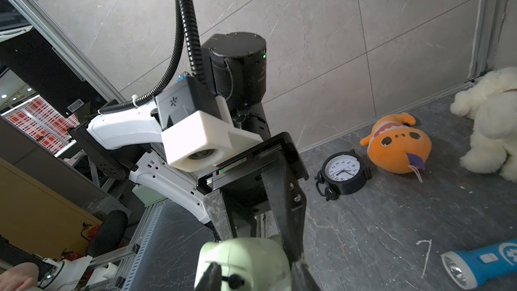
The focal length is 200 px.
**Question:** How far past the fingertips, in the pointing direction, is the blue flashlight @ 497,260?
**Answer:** 13.7cm

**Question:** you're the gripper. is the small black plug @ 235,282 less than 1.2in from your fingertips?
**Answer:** Yes

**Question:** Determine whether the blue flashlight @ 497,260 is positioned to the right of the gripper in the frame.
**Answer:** Yes

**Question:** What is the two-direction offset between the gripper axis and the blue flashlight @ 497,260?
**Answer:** 33.8cm to the right; 16.7cm down

